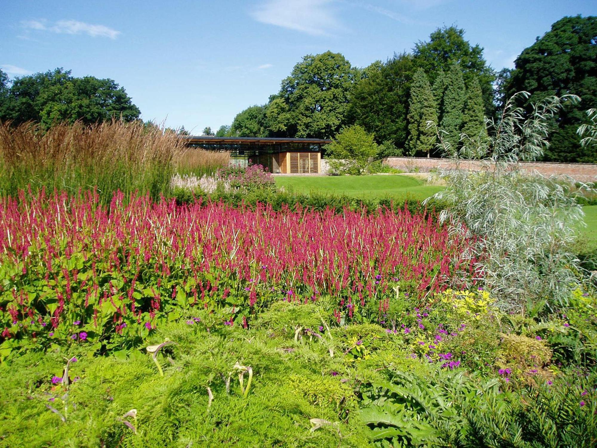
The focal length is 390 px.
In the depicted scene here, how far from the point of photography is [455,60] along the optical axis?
137 feet

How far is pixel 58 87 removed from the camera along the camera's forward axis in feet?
164

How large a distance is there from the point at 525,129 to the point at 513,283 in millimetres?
1945

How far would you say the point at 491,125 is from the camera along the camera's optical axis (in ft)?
16.7

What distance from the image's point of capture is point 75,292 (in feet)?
8.98

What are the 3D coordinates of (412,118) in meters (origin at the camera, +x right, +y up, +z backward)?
(11.77, 10.82, -39.81)

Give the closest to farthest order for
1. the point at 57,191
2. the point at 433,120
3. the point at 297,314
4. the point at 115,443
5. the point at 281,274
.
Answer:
the point at 115,443, the point at 297,314, the point at 281,274, the point at 57,191, the point at 433,120

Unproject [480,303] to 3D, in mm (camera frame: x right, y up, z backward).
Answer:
(1588, -696, -3387)

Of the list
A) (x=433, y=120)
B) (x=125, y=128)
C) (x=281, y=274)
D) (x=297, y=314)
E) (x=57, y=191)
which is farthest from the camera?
(x=433, y=120)

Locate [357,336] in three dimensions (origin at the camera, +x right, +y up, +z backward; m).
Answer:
(0.37, -0.70, -2.41)

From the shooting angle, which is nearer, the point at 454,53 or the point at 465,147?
the point at 465,147

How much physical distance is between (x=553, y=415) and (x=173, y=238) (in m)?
3.26

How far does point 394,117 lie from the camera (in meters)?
41.8

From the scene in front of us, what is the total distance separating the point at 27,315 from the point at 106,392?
1.44 metres

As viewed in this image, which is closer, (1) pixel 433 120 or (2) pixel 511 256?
(2) pixel 511 256

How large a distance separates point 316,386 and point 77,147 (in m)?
5.81

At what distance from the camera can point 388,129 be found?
4119 centimetres

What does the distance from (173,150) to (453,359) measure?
6.43 metres

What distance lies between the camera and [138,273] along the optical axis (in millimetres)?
3059

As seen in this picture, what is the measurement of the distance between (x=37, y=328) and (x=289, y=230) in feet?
9.35

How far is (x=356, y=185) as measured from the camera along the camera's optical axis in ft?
71.2

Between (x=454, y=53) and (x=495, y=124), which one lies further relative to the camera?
(x=454, y=53)

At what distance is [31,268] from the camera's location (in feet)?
9.25
